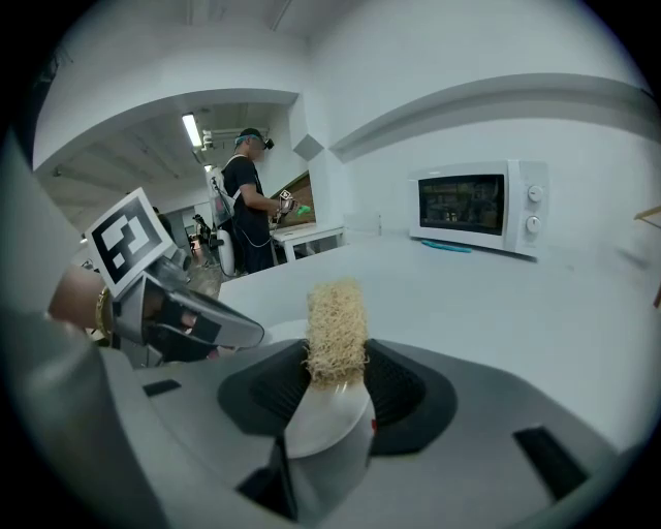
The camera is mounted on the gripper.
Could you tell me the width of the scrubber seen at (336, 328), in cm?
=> 4.1cm
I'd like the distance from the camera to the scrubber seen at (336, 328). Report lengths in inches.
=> 3.9in
